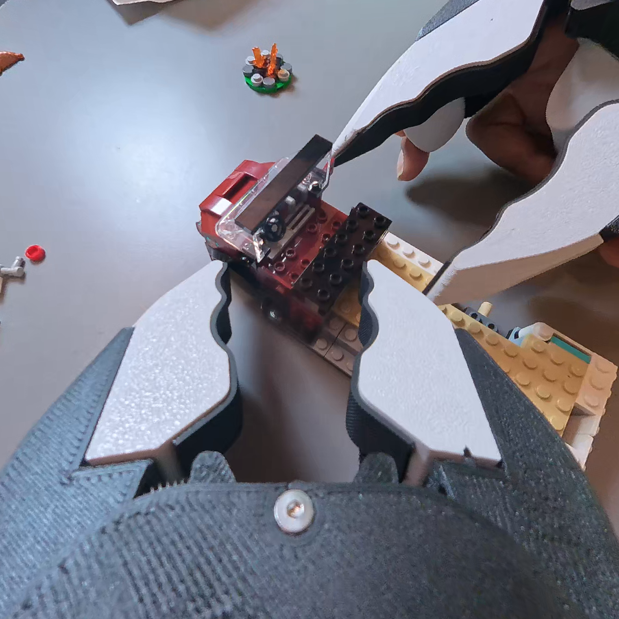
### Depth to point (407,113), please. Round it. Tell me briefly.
Roughly 5 inches from the viewpoint.

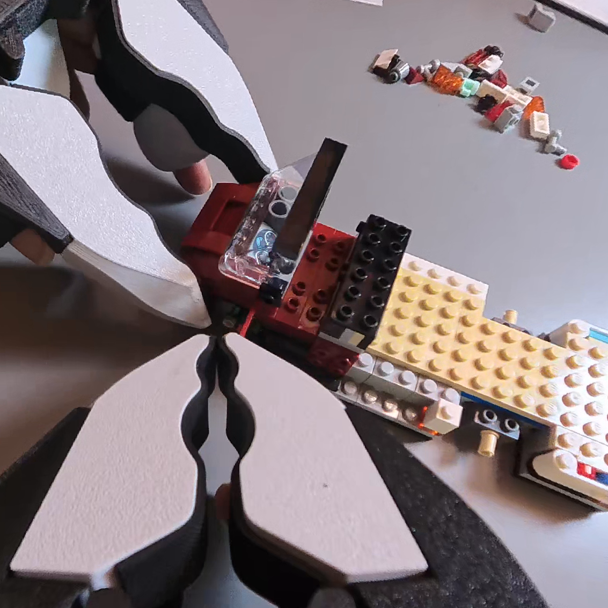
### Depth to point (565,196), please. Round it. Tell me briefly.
Roughly 10 inches from the viewpoint.

